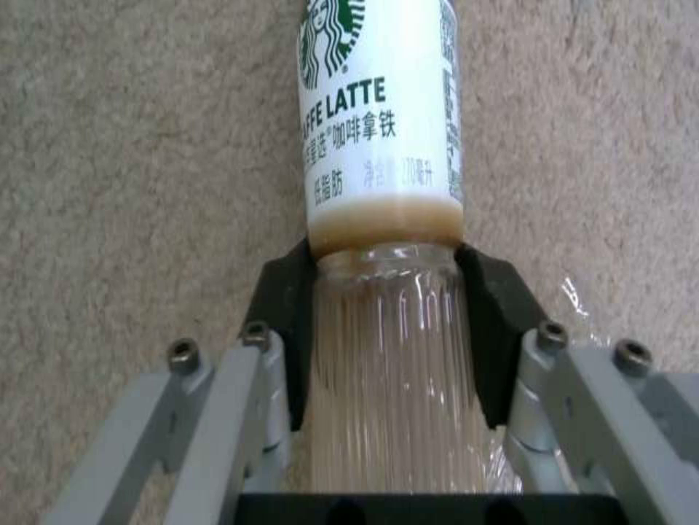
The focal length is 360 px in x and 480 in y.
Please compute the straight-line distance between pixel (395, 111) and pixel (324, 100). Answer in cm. 2.3 cm
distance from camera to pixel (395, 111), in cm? 10.9 cm
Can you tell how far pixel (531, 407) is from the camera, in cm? 9.1 cm
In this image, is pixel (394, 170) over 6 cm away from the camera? yes
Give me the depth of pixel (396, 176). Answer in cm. 11.0 cm
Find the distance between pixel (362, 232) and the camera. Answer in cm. 11.0 cm
